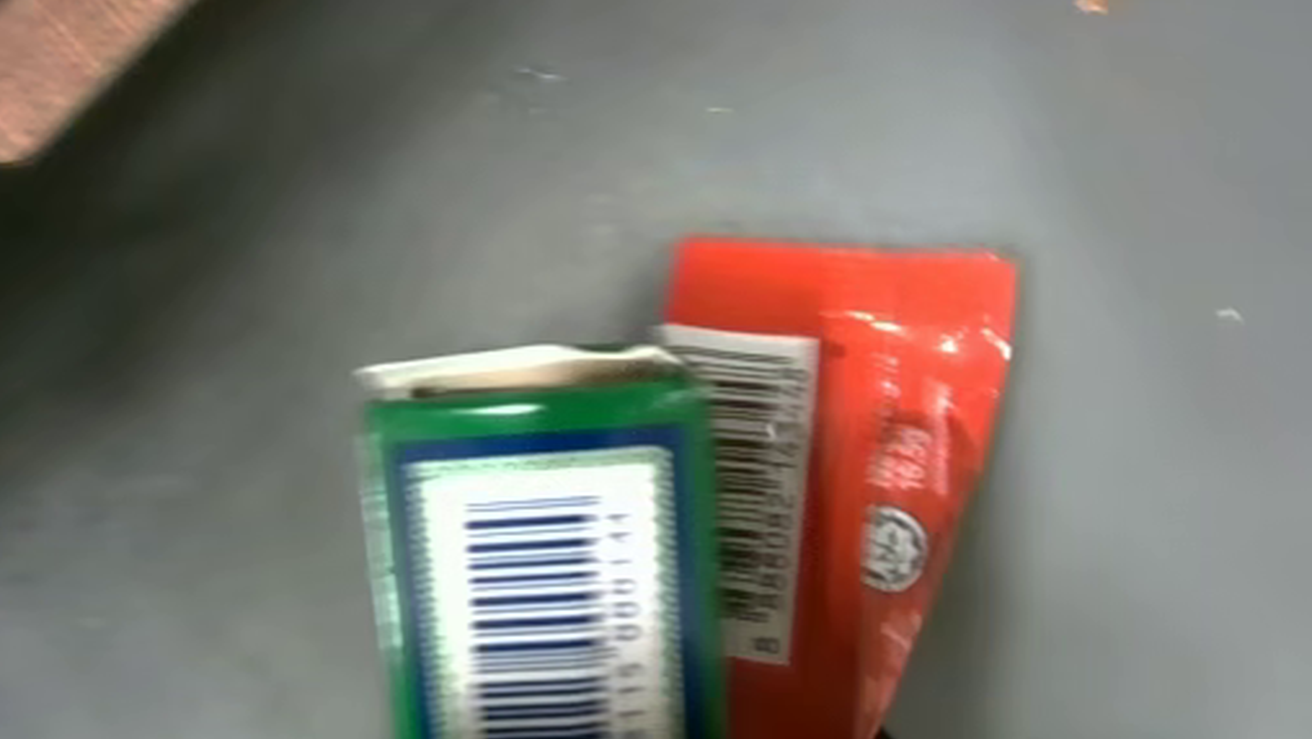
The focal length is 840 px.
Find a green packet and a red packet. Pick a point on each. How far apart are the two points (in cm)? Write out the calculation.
Green packet: at (541, 471), depth ≈ 6.5 cm
Red packet: at (845, 342), depth ≈ 8.6 cm
Difference in the image plane ≈ 3.1 cm
Depth difference = 8.6 - 6.5 = 2.1 cm
Total distance = √(difference in the image plane² + depth difference²) = √(3.1² + 2.1²) = 3.7 cm
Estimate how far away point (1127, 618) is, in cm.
9.7
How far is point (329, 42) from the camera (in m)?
0.086
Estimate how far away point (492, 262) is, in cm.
9.1
